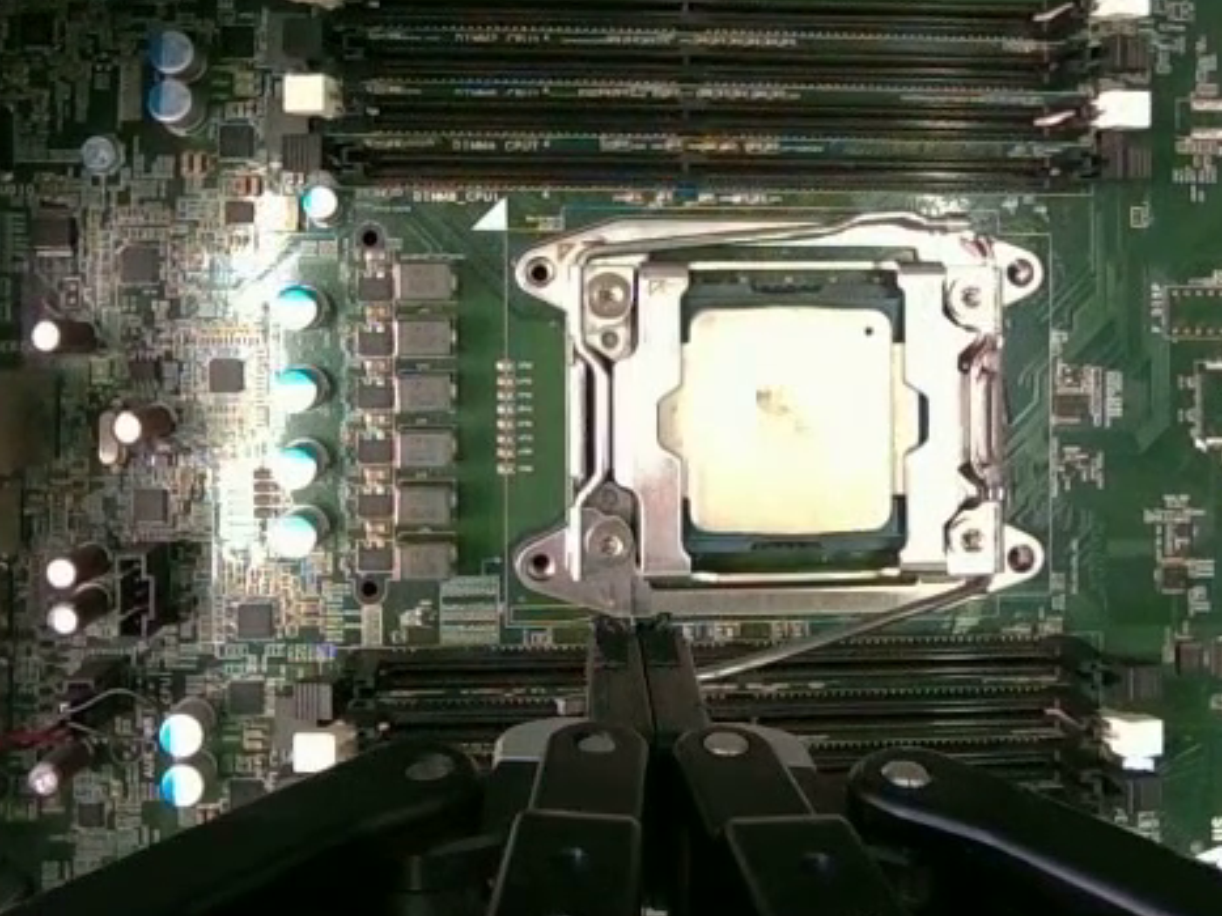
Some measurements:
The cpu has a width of 4cm.
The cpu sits 20cm from the camera.
